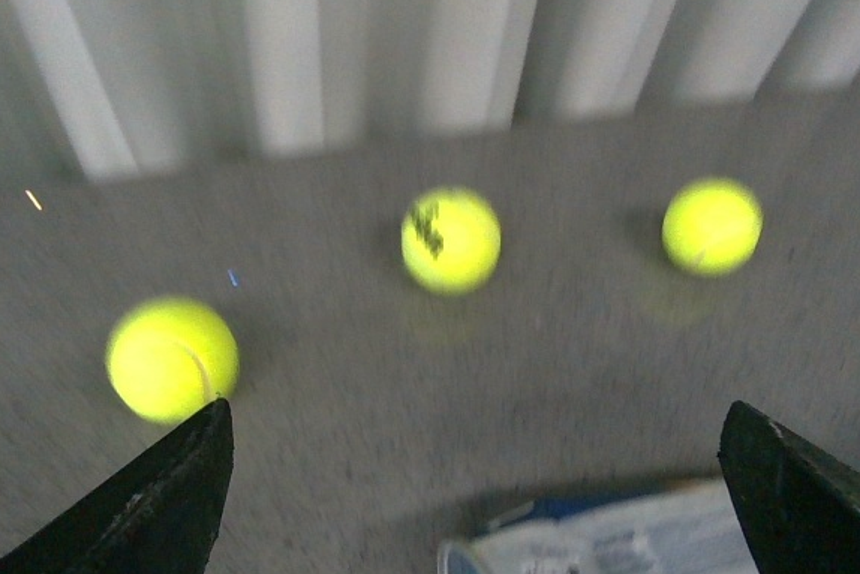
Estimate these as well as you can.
If someone accidentally deleted half the image and the yellow ball located at (173, 351) survived, which half went, left or right?
A. right
B. left
A
Where would you grab the yellow ball located at (173, 351), its right or left side, to pull it out toward the nearest side edge of the image?
A. right
B. left
B
If the can located at (643, 570) were pushed a little toward the right edge of the frame, would it get farther from the centre?
A. no
B. yes
B
From which side should air be blown at the can located at (643, 570) to move it away from the photo's middle, left or right?
A. right
B. left
B
If the photo were a map with north at the top, would the yellow ball located at (173, 351) be south of the can located at (643, 570)?
A. yes
B. no
B
